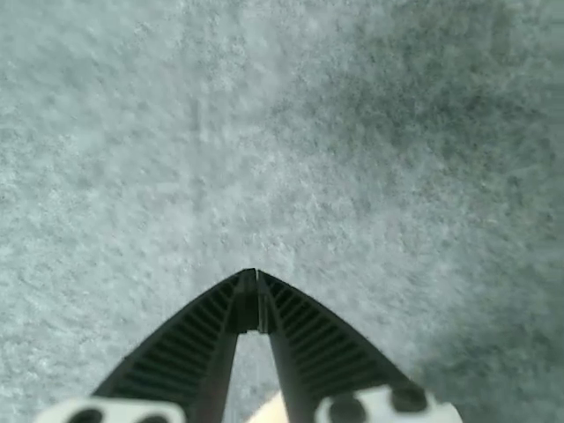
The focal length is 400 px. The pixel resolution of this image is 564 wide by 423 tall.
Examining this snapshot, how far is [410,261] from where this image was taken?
0.679 ft

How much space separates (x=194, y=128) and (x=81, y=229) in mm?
88

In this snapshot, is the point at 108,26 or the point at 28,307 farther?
the point at 28,307

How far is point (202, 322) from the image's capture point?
10.5 cm

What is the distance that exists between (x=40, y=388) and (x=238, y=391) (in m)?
0.127

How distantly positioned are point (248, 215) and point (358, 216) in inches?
2.27

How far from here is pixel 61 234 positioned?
226mm

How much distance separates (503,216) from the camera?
7.84 inches

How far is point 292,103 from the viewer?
0.647ft

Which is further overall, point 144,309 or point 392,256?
point 144,309

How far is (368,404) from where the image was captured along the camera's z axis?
7.3cm

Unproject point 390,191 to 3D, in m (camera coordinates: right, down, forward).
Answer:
(0.056, -0.011, 0.201)

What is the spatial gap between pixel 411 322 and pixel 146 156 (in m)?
0.166

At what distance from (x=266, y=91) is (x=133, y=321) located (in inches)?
5.96

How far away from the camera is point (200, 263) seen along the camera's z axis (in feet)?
0.723

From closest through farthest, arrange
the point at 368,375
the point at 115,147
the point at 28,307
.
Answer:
the point at 368,375, the point at 115,147, the point at 28,307

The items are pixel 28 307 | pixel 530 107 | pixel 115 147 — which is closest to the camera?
pixel 530 107

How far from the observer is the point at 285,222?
0.209 m

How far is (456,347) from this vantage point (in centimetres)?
21.2

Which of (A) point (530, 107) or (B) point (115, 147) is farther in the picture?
(B) point (115, 147)

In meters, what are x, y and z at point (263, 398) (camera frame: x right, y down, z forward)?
(-0.009, 0.108, 0.231)

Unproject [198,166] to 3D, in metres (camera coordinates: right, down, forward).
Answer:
(-0.043, -0.024, 0.209)

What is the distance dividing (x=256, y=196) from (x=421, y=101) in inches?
3.67
